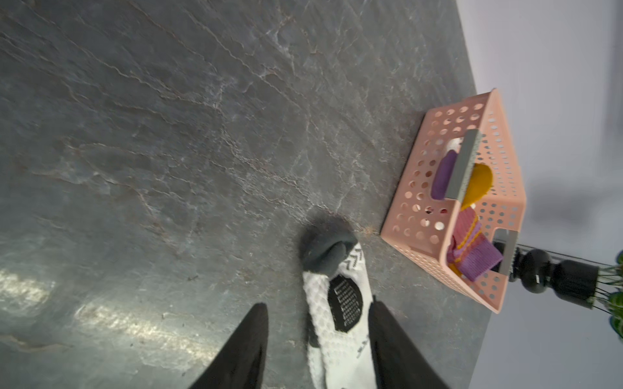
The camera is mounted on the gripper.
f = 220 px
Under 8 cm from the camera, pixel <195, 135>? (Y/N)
N
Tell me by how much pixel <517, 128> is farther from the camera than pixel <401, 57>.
20.2 cm farther.
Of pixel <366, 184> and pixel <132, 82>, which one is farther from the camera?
I'd go with pixel <366, 184>.
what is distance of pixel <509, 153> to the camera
Looks like 33.5 cm.
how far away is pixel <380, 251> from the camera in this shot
Depth: 29.3 cm.
